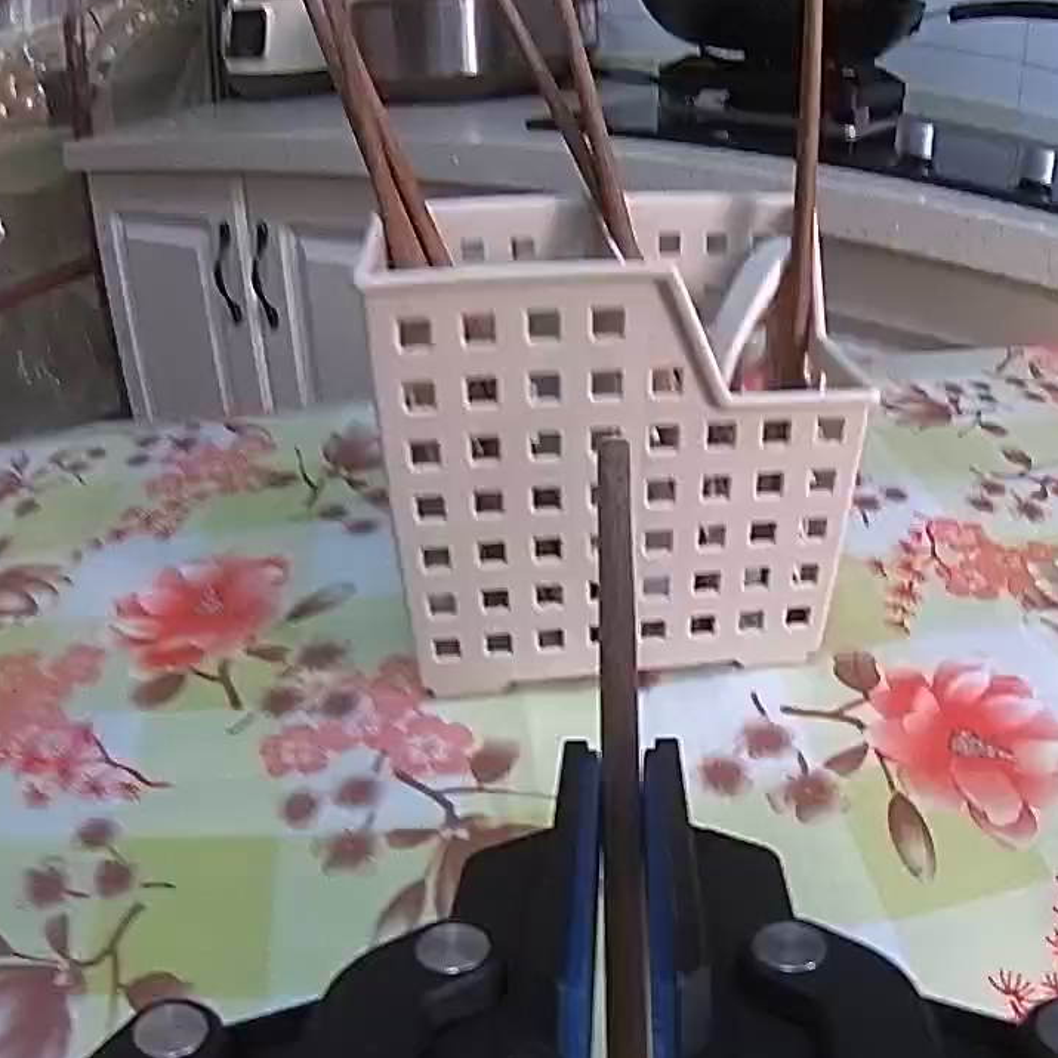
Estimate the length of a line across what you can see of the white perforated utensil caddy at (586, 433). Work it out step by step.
Actual size: about 14.2 cm
Opposite edges: (385, 453), (871, 407)
Apparent size = sqrt((871 - 385)^2 + (453 - 407)^2) = 488 px
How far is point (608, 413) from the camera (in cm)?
25.2
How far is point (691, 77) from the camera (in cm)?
83.9
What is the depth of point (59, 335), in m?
1.283
